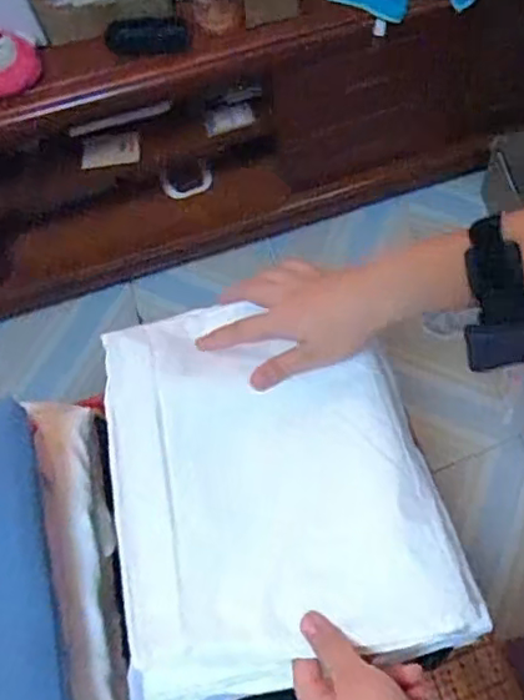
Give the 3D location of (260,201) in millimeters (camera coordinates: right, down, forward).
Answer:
(-3, -304, 1395)

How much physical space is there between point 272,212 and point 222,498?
3.241 ft

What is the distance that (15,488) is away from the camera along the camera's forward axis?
61.1 cm

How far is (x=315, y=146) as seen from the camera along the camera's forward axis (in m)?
1.274

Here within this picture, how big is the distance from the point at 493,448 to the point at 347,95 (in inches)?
25.91

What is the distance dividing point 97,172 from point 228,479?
2.815 feet

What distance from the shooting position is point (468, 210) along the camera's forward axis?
1.468 metres

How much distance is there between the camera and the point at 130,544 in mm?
529

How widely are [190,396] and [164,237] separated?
0.939m

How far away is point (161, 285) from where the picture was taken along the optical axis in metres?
1.504

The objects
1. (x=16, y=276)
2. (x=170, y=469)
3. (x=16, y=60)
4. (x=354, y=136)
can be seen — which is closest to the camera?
(x=170, y=469)

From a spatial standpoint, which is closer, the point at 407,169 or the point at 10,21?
the point at 10,21

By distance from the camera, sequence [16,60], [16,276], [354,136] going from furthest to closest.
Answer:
[16,276]
[354,136]
[16,60]

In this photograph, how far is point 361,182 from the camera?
138.2 cm

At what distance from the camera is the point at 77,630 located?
59.6 centimetres

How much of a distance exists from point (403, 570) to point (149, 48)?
2.616 feet

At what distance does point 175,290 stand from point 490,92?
0.760 meters

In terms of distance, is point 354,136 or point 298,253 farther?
point 298,253

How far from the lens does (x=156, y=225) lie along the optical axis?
4.586ft

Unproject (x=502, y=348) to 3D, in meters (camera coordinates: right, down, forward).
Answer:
(0.164, -0.001, 0.466)

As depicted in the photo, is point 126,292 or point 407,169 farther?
point 126,292

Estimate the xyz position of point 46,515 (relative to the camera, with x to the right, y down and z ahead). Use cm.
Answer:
(-17.5, 13.3, 62.2)

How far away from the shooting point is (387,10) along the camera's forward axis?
0.957 meters
